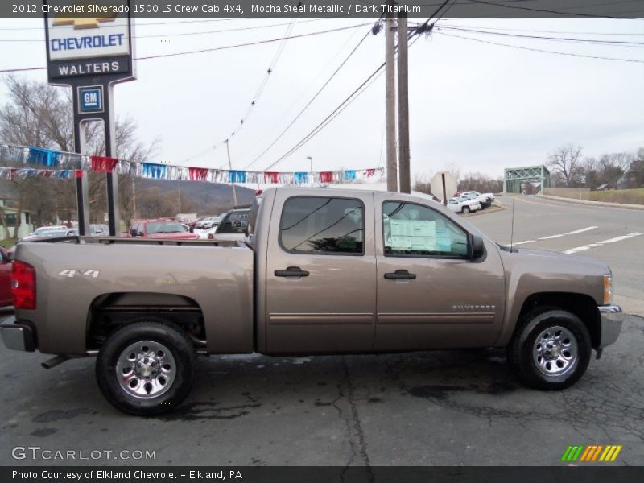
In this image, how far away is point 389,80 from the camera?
11.3m

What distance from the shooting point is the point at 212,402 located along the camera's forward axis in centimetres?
404

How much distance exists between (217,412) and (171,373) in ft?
1.68

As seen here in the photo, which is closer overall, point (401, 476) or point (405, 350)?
point (401, 476)

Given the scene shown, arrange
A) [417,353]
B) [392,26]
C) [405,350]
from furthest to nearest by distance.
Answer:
[392,26]
[417,353]
[405,350]

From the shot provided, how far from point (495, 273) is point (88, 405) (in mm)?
3846

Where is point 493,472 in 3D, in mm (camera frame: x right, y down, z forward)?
(1114, 1501, 2904)

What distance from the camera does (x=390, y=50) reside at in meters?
11.4

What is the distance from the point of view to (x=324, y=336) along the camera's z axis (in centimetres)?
392

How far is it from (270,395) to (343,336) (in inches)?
36.4

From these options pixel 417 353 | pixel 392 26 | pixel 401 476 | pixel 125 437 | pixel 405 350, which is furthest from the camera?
pixel 392 26

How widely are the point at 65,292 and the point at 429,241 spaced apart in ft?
10.3

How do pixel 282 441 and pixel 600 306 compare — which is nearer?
pixel 282 441

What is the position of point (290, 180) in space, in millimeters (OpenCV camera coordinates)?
(-1243, -2377, 17516)

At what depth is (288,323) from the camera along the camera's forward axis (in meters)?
3.84

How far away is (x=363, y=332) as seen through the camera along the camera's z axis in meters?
3.96

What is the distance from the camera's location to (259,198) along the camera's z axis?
15.3ft

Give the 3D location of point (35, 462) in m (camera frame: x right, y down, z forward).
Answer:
(-1.96, 1.51, 3.06)

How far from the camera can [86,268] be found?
364 cm

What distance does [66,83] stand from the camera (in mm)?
13398

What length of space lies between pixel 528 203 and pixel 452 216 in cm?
4966

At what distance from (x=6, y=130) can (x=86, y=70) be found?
2077 cm

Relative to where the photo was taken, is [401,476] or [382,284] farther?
[382,284]
